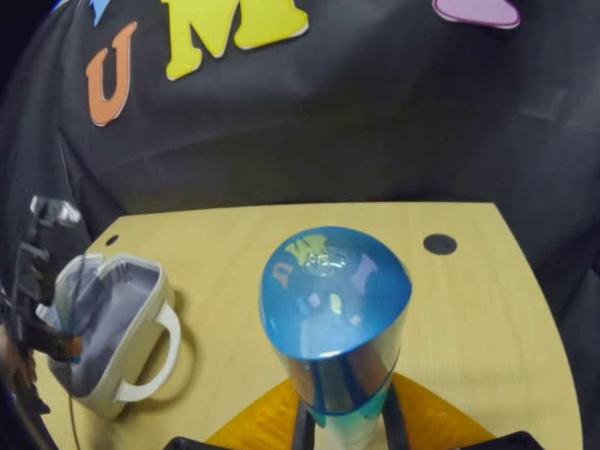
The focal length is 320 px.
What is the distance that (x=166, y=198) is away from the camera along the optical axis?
0.833 m

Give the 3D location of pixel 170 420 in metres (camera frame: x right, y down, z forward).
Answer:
(-0.162, 0.245, 0.282)

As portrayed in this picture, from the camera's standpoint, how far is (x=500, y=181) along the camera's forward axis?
0.550m

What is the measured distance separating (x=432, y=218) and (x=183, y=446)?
56.4 centimetres

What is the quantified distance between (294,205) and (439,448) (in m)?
0.638

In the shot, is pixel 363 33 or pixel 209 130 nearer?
pixel 363 33

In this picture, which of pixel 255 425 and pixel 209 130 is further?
pixel 209 130

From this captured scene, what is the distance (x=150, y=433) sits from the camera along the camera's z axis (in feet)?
0.873

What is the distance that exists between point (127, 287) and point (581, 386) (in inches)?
45.63

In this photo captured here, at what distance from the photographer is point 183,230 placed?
69.6 centimetres

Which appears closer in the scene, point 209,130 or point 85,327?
point 85,327

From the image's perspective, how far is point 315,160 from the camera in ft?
2.088

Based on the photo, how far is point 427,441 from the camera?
7.1 centimetres

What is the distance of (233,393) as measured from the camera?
308mm

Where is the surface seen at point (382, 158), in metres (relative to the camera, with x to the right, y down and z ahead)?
(0.156, -0.150, 0.596)

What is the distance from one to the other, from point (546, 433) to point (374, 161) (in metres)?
0.574

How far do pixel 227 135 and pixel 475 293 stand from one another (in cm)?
58.1

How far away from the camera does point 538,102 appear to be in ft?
1.442

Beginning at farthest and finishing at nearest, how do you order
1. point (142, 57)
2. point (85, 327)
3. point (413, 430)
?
1. point (142, 57)
2. point (85, 327)
3. point (413, 430)

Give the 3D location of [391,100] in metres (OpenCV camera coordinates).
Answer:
(0.155, -0.260, 0.522)

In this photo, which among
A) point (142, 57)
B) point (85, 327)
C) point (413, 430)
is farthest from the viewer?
point (142, 57)

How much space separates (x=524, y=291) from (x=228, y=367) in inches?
16.01

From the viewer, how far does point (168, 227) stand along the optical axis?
28.75 inches
